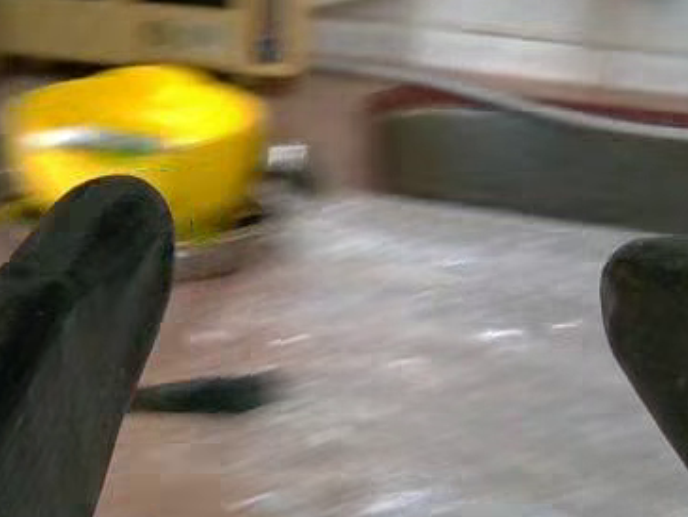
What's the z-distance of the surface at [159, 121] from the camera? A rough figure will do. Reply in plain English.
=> Seen from the camera, the surface at [159, 121] lies at a depth of 0.39 m.
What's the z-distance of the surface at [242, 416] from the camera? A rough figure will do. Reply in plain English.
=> Seen from the camera, the surface at [242, 416] lies at a depth of 0.24 m.
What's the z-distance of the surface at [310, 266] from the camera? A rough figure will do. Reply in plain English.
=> Seen from the camera, the surface at [310, 266] lies at a depth of 0.28 m.
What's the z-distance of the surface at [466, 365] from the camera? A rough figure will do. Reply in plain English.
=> Seen from the camera, the surface at [466, 365] lies at a depth of 0.25 m.
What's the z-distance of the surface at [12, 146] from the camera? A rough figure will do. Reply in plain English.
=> Seen from the camera, the surface at [12, 146] lies at a depth of 0.33 m.
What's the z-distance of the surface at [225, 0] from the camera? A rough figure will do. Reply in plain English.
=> Seen from the camera, the surface at [225, 0] lies at a depth of 0.51 m.
